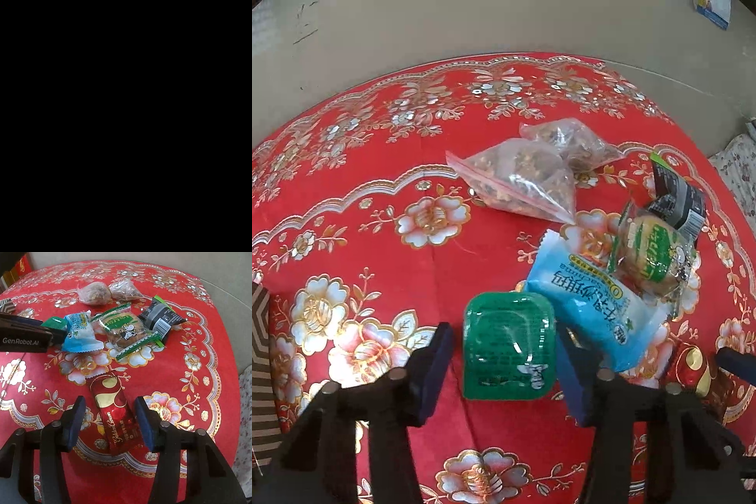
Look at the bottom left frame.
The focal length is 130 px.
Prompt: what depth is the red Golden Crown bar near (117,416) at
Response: 112 millimetres.

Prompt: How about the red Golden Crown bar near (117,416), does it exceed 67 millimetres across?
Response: Nope.

